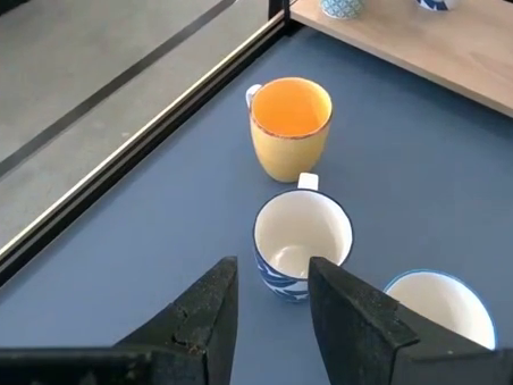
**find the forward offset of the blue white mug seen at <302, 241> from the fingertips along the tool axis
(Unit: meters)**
0.253m

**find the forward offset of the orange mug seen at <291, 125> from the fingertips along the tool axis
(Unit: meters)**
0.327m

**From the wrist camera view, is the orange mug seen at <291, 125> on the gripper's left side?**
no

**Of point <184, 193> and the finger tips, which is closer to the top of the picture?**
point <184, 193>

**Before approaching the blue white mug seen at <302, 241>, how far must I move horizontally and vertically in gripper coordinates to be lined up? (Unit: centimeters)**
5.4cm to the right / 10.9cm down

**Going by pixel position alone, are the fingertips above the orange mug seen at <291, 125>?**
no

